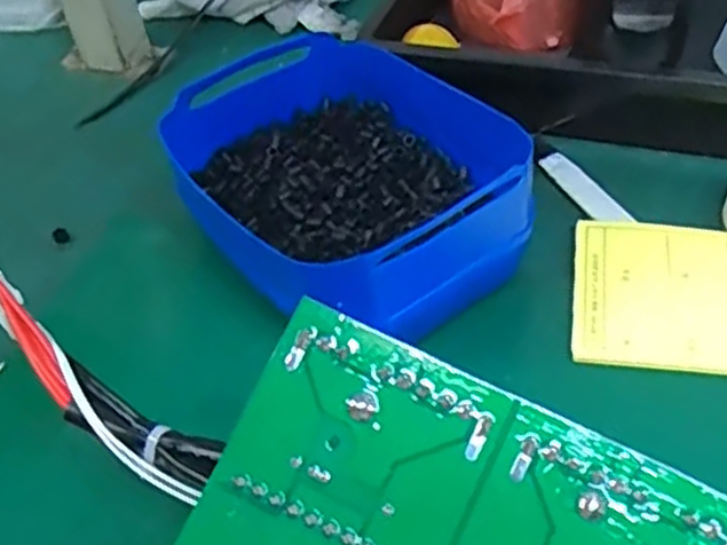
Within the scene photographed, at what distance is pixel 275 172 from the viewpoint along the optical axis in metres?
0.489

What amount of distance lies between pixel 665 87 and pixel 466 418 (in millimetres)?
361

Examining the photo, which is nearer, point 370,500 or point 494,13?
point 370,500

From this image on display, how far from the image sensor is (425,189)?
48.5 cm

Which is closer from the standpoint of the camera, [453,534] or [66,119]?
[453,534]

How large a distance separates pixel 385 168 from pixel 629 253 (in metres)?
0.150

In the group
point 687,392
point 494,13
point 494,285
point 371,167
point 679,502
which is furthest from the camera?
point 494,13

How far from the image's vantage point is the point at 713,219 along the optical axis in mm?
468

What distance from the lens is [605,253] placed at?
1.482 feet

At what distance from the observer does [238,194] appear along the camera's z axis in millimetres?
479

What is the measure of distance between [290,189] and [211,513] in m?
0.297

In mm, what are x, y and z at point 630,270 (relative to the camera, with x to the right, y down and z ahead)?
(144, -1, 442)

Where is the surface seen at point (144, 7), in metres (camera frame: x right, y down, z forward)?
(-0.189, -0.229, 0.715)

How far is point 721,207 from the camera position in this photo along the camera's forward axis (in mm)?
472

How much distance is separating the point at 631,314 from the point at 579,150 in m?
0.144

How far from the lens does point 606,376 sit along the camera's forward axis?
0.405 metres

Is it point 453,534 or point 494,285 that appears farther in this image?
point 494,285

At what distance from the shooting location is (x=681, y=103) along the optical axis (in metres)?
0.498

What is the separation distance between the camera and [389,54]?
0.536m

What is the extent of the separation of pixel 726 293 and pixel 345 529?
0.986 ft

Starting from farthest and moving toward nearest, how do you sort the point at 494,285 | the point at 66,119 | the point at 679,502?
the point at 66,119
the point at 494,285
the point at 679,502

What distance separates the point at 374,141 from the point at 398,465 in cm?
33.5

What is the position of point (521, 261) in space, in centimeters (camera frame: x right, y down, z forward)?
(8.9, -0.6, 46.5)
